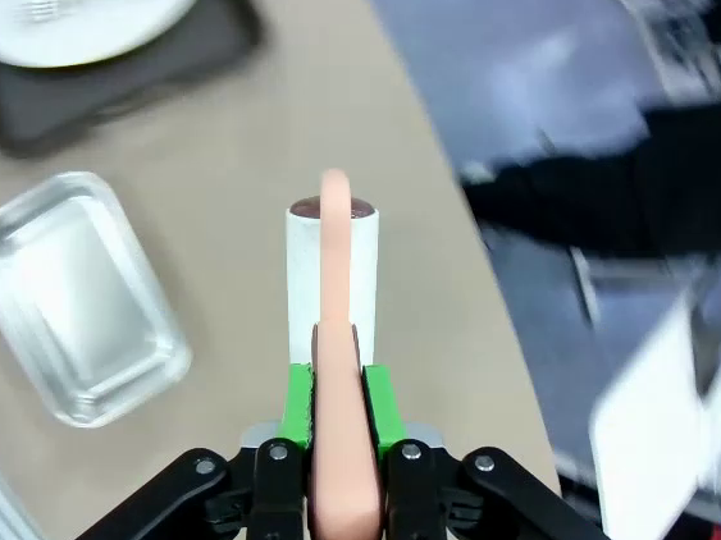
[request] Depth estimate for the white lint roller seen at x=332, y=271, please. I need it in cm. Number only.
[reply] 17.1
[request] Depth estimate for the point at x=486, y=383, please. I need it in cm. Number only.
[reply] 54.8
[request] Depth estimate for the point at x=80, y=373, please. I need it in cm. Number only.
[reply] 35.4
